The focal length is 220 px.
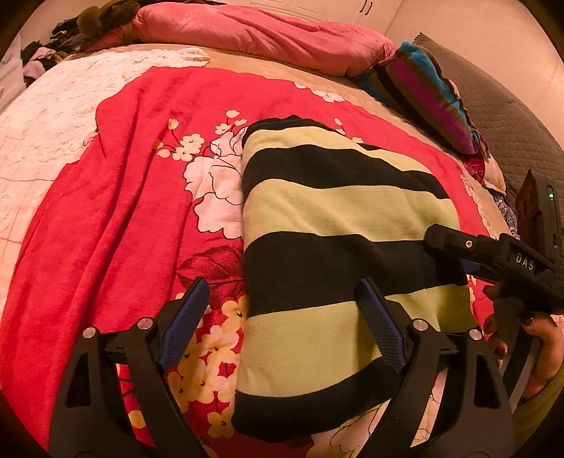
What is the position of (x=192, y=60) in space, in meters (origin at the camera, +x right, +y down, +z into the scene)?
(-0.219, -0.401, 0.386)

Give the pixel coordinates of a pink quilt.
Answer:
(254, 31)

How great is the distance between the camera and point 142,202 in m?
0.156

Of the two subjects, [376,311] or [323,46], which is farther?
[323,46]

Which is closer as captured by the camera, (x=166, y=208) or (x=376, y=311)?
(x=376, y=311)

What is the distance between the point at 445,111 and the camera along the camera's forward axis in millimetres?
505

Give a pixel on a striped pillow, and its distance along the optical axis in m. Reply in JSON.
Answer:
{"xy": [427, 92], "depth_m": 0.481}

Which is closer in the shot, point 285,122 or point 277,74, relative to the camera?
point 285,122

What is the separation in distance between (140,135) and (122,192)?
3.11 inches

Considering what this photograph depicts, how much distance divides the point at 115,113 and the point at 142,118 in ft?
0.127

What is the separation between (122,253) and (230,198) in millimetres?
103

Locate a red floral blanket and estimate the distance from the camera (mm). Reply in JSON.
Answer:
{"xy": [116, 197], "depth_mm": 146}

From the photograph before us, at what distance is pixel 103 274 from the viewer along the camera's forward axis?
11.2 centimetres

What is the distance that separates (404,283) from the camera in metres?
0.120

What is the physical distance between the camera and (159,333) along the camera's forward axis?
2.65 inches

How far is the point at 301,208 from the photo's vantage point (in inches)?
5.09

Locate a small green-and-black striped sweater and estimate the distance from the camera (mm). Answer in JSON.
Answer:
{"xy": [327, 225], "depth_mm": 127}

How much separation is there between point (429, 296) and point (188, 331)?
152 mm

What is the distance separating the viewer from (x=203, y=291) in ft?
0.355

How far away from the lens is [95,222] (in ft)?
0.415

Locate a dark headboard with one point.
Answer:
(508, 119)

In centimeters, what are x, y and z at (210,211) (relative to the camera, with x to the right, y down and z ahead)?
(-5.9, -1.1, 17.4)
